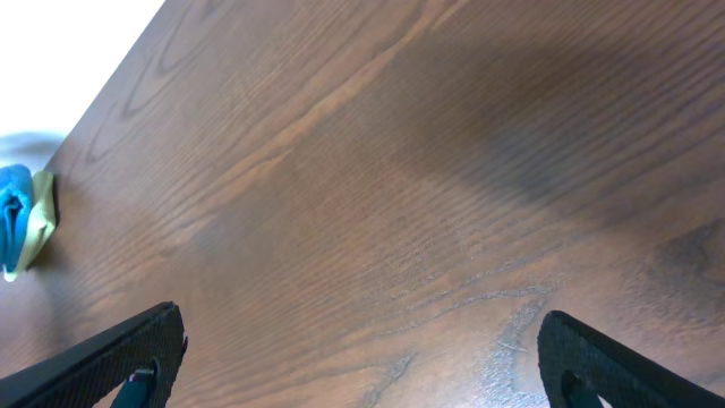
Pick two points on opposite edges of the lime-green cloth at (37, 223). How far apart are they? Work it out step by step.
Actual size ≈ 16.3 cm
Opposite edges: (24, 270), (52, 175)
Size in pixels = √((52 - 24)² + (270 - 175)²) = 99 px
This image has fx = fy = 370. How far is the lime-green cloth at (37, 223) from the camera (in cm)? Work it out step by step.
Distance = focal length · actual size / size in pixels = 370 · 16.3 / 99 = 60.9 cm
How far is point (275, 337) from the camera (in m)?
0.282
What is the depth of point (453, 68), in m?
0.236
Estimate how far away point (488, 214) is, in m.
0.209
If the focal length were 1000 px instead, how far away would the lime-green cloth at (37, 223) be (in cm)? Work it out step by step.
Distance = focal length · actual size / size in pixels = 1000 · 16.3 / 99 = 164.6 cm
